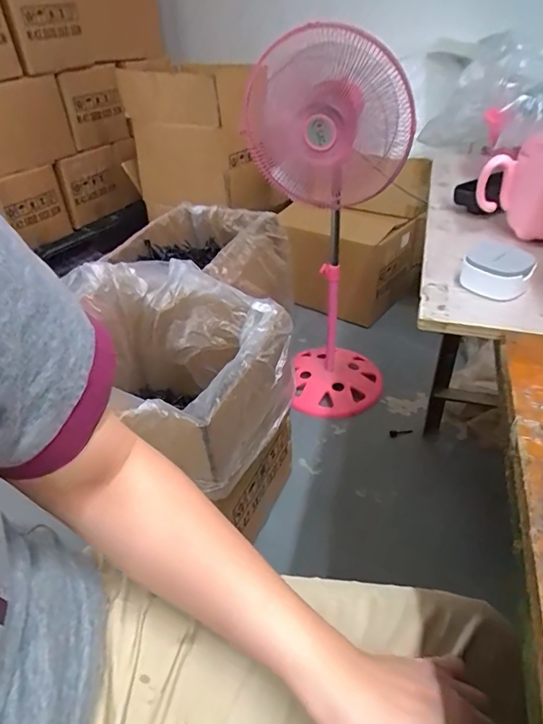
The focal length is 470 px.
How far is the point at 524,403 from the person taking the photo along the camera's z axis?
30.1 cm

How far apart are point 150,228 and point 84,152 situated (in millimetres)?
1110

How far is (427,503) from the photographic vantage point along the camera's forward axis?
104.7 centimetres

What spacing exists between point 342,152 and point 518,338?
2.259 feet

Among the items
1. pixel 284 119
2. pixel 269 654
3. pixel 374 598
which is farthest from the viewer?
pixel 284 119

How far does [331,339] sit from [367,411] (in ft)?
0.81

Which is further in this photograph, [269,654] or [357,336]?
[357,336]

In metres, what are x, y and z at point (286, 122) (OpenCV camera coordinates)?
(0.031, -0.494, 0.976)

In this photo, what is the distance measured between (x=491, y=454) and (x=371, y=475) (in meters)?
0.28

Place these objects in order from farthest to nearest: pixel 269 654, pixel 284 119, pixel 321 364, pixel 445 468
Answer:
pixel 321 364
pixel 445 468
pixel 284 119
pixel 269 654

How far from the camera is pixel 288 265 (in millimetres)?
1314

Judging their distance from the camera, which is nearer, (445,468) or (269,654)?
(269,654)

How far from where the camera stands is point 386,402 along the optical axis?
52.76 inches

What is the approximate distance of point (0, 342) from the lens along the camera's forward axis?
198 mm

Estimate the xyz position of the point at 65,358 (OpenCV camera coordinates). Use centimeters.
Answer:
(-10.4, -0.2, 23.8)

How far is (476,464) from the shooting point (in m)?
1.09

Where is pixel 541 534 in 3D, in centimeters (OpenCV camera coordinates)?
(13.4, 8.5, 23.4)

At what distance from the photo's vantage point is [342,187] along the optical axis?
101.8 cm

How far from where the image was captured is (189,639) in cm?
31.4

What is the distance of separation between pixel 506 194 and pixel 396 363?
118.5 centimetres

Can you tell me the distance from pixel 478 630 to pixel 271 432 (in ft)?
1.73

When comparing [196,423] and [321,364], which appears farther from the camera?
[321,364]

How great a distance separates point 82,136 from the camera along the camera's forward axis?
2.15 m
